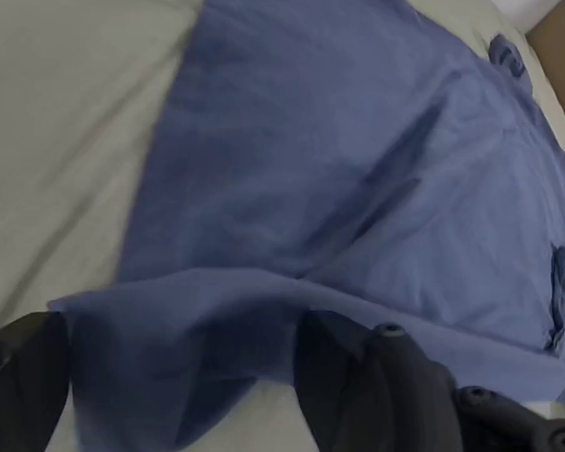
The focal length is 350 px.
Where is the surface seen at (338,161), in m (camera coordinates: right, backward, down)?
(0.034, -0.210, -0.037)

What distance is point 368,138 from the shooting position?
0.23 meters

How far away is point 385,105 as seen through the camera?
253mm

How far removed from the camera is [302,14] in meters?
0.25

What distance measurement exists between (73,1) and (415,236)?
0.25m

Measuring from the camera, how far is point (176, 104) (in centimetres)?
16.7

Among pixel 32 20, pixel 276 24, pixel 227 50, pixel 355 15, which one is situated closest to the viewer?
pixel 32 20

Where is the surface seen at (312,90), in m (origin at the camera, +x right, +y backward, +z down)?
(0.022, -0.220, -0.086)

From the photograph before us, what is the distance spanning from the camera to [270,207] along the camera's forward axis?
17.6 cm

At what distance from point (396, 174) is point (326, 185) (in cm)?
6.1

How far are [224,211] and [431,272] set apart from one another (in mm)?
131

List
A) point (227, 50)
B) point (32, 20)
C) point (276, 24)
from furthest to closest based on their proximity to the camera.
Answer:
1. point (276, 24)
2. point (227, 50)
3. point (32, 20)

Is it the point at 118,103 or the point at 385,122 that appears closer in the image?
the point at 118,103

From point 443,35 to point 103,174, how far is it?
0.40 metres

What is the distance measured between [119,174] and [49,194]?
0.105 feet

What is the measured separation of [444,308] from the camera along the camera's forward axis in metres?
0.21

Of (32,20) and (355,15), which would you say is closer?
(32,20)

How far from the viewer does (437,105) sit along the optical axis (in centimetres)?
28.6

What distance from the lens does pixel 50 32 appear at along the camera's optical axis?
0.14 metres

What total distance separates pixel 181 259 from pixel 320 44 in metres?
0.20

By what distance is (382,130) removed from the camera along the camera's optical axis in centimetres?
24.0

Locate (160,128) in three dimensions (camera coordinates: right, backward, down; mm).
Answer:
(-58, -158, -47)

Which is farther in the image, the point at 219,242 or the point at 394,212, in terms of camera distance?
the point at 394,212
